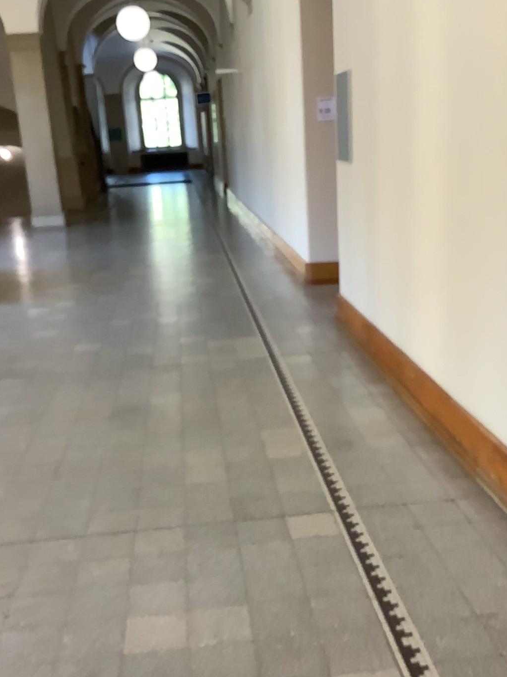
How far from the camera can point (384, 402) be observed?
14.7 ft

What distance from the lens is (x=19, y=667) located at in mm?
2343

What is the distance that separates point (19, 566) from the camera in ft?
9.58

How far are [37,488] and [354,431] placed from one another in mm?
1580

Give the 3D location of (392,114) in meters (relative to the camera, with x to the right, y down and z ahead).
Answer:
(0.77, -1.24, 4.52)

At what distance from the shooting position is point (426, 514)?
3128 millimetres

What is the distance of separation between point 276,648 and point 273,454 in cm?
151

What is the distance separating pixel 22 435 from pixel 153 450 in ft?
2.61

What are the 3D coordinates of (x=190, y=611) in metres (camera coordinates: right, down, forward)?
(-0.21, 0.90, 2.59)

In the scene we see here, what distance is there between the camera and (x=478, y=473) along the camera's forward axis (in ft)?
11.1

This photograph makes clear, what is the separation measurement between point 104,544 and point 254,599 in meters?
0.72

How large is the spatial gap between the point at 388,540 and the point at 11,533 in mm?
1499

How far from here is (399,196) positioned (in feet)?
14.6

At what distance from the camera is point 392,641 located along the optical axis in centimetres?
236

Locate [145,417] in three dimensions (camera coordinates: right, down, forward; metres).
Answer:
(-0.60, 0.44, 4.44)

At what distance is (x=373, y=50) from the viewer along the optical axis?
4.86 metres

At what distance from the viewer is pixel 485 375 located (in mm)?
3398
